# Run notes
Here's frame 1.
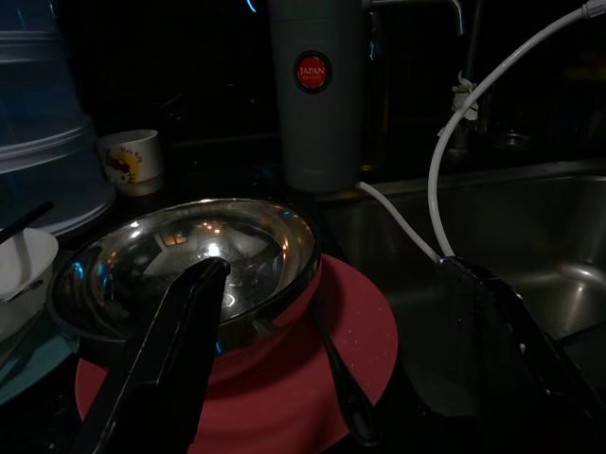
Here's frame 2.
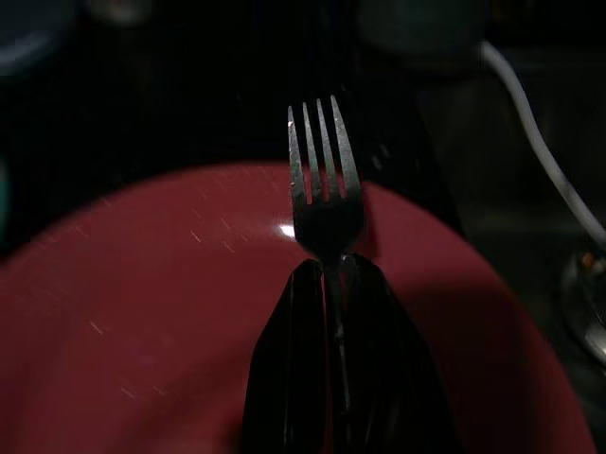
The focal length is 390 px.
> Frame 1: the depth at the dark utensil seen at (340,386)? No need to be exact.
Close to 21 centimetres.
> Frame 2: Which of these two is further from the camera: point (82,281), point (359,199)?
Point (82,281), it's more distant.
